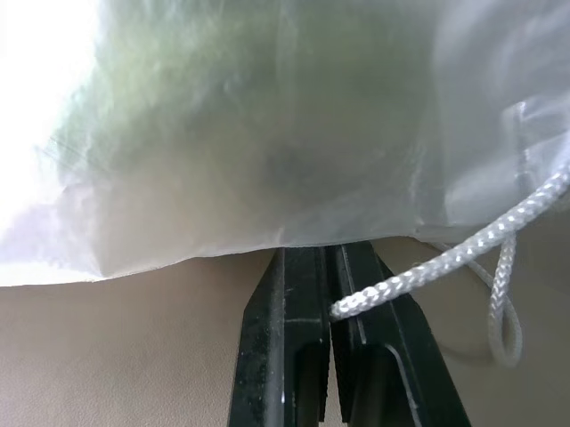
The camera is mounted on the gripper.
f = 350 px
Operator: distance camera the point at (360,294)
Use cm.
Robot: 6.1 centimetres
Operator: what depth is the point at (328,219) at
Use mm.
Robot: 72 millimetres
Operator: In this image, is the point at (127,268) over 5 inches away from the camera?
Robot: no
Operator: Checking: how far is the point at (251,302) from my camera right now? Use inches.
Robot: 2.5 inches
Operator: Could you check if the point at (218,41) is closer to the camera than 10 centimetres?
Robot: yes
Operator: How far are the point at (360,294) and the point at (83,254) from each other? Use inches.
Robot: 2.4 inches
